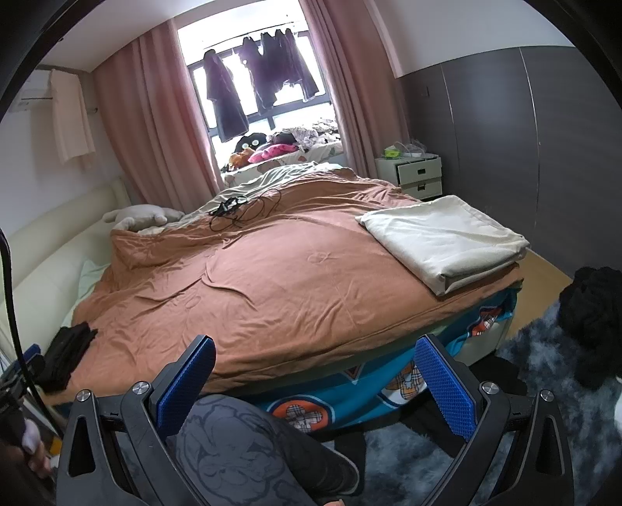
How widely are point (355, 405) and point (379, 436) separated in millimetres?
209

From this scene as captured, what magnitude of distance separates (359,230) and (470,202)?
1.26 meters

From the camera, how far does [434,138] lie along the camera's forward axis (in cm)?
153.0

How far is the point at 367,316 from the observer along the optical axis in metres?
0.43

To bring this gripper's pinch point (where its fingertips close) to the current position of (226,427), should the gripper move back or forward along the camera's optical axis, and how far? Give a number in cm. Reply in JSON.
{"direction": "forward", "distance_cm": 13.3}

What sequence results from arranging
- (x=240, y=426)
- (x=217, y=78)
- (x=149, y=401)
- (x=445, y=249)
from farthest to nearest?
(x=217, y=78) → (x=445, y=249) → (x=240, y=426) → (x=149, y=401)

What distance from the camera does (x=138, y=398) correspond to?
0.06 metres

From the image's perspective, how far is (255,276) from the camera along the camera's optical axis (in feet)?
2.18

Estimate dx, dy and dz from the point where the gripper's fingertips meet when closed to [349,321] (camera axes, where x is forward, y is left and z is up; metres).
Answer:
(0.305, -0.065, -0.062)

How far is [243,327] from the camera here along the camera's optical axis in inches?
19.16

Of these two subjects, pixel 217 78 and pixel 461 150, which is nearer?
pixel 461 150

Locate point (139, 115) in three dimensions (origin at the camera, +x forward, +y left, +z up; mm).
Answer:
(1310, 1477, 1295)

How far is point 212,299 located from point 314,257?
1.010 ft

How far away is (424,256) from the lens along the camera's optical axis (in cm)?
44.5

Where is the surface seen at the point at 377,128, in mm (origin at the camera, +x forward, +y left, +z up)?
(1722, -534, 1180)

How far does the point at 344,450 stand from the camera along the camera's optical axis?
56.3cm

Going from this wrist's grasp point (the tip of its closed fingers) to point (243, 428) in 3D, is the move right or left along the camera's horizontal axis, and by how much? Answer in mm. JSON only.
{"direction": "left", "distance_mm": 100}

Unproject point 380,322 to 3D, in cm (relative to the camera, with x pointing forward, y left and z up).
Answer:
(42.3, -12.2, -9.8)

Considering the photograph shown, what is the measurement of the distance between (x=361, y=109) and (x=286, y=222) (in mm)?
1375

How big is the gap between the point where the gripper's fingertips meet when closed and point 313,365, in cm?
33.0

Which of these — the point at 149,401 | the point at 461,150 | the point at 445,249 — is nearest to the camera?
the point at 149,401

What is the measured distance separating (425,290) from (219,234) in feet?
3.08

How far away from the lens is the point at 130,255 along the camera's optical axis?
1036 mm

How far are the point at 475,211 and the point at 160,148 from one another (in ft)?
7.05

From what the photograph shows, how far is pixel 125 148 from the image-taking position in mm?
1403

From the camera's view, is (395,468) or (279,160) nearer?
(395,468)

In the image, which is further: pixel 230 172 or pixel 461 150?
pixel 230 172
